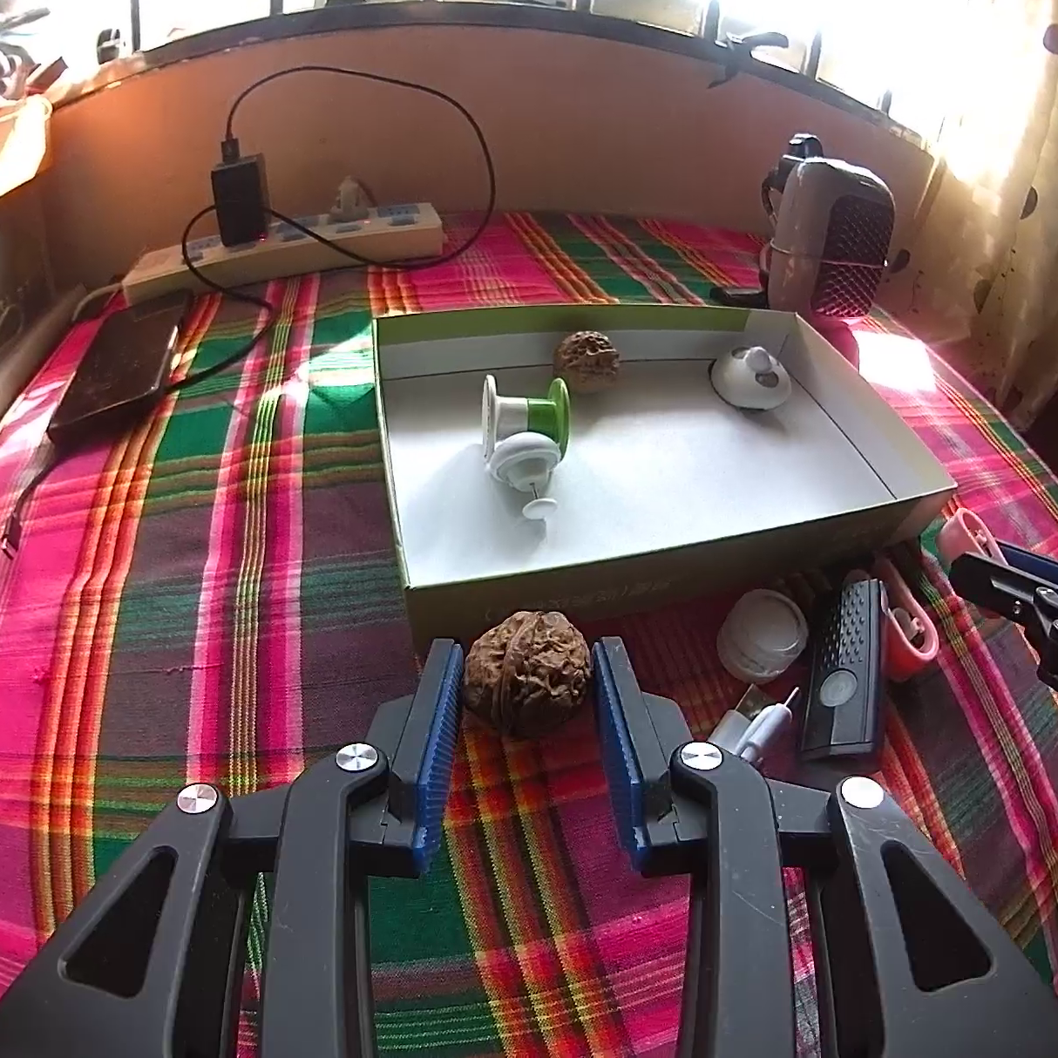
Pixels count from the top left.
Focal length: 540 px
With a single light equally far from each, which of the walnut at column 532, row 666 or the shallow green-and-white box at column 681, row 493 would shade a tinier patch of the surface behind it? The walnut
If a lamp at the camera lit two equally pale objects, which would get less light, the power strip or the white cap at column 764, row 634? The power strip
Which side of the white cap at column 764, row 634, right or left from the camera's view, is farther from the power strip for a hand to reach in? Right
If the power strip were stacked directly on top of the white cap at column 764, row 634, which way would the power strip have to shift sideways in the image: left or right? Right
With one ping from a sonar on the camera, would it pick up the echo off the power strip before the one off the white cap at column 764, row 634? No
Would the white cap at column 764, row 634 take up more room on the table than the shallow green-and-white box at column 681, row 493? No
